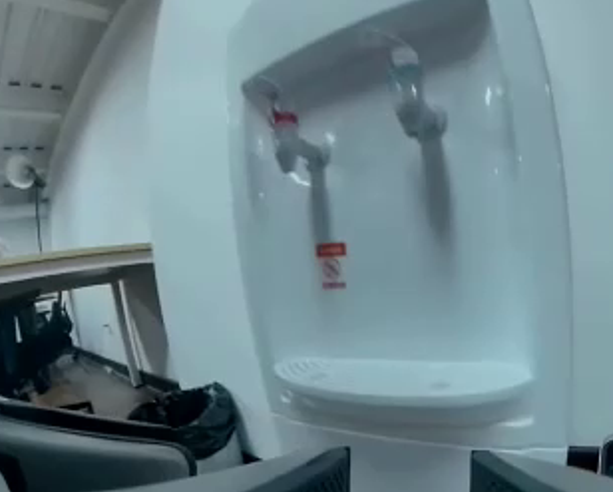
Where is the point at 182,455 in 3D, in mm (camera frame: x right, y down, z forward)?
(-52, 73, 99)

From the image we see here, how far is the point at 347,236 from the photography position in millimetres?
268

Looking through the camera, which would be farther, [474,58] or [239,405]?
[239,405]

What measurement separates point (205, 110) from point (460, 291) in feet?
2.267

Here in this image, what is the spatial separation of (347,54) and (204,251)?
55.5cm

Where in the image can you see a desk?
[42, 273]

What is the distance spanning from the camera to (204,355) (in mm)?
750

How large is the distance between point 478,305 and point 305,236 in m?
0.173

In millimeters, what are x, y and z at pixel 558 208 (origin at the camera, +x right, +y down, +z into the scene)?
(146, -30, 139)

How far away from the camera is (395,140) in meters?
0.235

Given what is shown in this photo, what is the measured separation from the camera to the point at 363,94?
25.2 centimetres

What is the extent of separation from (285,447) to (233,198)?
0.886 feet

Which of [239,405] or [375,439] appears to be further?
[239,405]

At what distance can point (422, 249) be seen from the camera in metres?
0.221

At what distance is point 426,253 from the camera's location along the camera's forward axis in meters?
0.218

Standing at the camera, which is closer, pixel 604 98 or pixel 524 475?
pixel 524 475

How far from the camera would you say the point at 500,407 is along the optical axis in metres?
0.151

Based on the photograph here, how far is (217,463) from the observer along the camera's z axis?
1.812 ft
